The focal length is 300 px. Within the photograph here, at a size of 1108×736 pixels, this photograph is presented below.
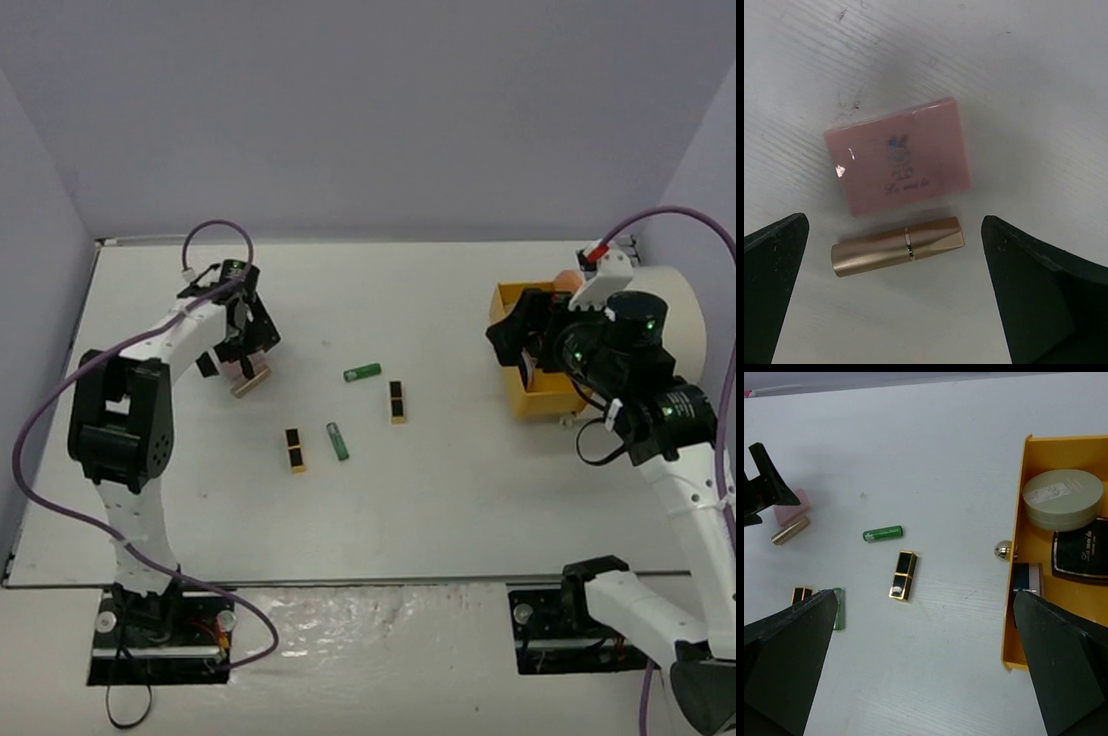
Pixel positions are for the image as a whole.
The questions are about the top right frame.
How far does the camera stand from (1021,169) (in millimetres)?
182

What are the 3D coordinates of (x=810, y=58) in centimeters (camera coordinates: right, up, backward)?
(-5.9, 6.4, -14.8)

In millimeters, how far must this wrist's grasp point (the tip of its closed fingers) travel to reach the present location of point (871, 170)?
34

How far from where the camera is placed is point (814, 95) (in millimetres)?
155

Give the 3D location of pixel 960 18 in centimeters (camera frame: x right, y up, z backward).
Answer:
(1.7, 8.2, -15.0)

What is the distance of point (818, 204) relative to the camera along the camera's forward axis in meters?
0.176

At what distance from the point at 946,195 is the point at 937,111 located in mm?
52

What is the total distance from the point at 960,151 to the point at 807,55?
95mm

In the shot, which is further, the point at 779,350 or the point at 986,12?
the point at 779,350

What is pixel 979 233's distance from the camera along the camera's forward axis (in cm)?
19.4

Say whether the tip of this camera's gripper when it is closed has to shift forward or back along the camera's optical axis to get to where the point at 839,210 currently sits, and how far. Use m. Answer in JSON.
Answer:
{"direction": "forward", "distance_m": 0.031}

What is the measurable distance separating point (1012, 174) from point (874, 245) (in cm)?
9.4

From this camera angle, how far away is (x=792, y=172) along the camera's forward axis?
0.168 metres

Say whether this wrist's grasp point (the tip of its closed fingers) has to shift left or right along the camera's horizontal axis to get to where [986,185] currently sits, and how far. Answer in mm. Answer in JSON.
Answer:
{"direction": "right", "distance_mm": 53}

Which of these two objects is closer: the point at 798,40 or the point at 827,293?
the point at 798,40

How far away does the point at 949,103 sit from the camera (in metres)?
0.157

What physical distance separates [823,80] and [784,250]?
3.49 inches

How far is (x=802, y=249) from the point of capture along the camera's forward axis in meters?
0.141

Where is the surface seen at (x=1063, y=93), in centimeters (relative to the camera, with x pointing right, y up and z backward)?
(7.5, 4.9, -16.9)

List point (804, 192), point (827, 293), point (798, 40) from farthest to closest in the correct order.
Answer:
point (827, 293) > point (804, 192) > point (798, 40)

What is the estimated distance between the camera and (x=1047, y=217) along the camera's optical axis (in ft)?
0.641

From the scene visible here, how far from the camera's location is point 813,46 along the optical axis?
0.146 m

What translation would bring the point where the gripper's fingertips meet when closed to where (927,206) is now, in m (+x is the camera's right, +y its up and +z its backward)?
(0.017, 0.004, -0.036)

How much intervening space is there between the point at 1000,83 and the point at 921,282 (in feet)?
0.447

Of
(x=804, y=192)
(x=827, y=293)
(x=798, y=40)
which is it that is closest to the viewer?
(x=798, y=40)

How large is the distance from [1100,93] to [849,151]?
0.143m
